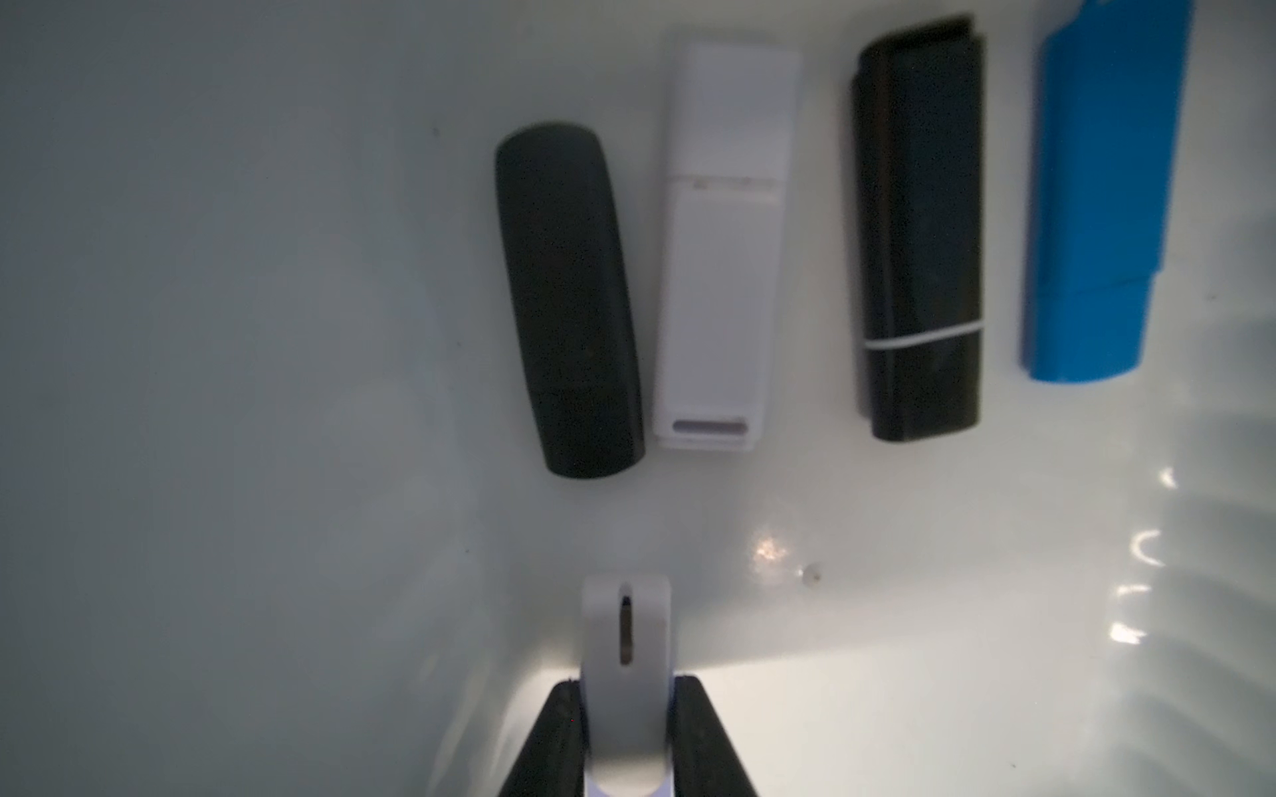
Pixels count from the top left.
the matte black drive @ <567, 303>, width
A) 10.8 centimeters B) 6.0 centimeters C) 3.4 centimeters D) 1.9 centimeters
D) 1.9 centimeters

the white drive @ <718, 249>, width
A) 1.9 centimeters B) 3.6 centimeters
A) 1.9 centimeters

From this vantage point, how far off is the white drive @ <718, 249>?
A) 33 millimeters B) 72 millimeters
B) 72 millimeters

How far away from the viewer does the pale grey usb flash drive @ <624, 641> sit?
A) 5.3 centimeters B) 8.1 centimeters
B) 8.1 centimeters

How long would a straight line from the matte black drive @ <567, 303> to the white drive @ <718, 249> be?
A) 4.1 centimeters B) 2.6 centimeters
B) 2.6 centimeters

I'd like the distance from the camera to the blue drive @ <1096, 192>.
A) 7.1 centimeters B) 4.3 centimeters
A) 7.1 centimeters

